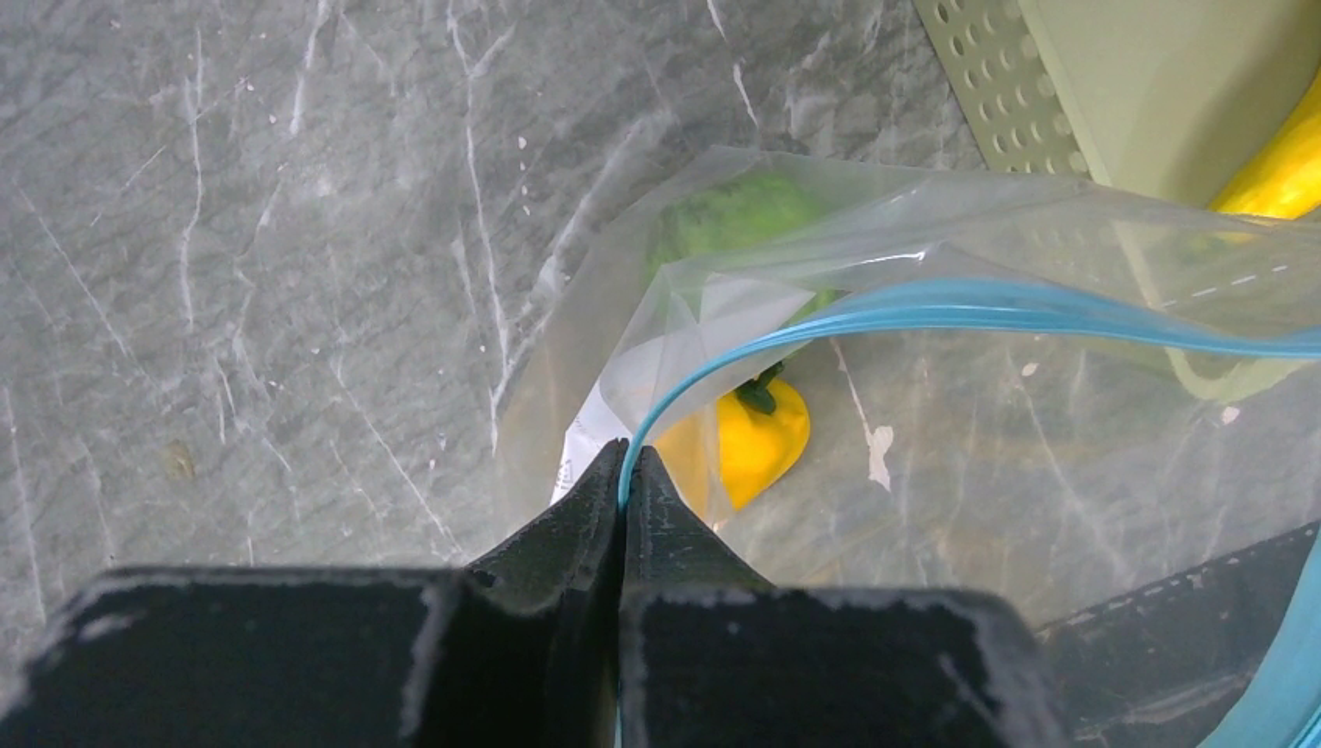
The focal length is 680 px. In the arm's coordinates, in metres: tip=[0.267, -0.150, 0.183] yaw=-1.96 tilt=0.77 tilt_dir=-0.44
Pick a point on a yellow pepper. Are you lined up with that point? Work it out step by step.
Yellow pepper: at (1273, 190)
Going straight down, the gripper lands at: (629, 371)
Error right in the picture ≈ 0.253 m
Error up in the picture ≈ 0.079 m
Picture right, in the arm's axes = (cos(yaw), sin(yaw)) = (cos(-1.96), sin(-1.96)) = (-0.379, -0.925)
Picture up, in the arm's axes = (-sin(yaw), cos(yaw)) = (0.925, -0.379)
Move = error right · picture right + error up · picture up = 0.253 · (-0.379, -0.925) + 0.079 · (0.925, -0.379) = (-0.023, -0.264) m
New position = tip + move = (0.267, -0.150) + (-0.023, -0.264) = (0.244, -0.414) m
Length of the move = √((-0.023)² + (-0.264)²) = 0.265 m
Lined up (within 0.02 m)? 0.265 ≥ 0.02, so no
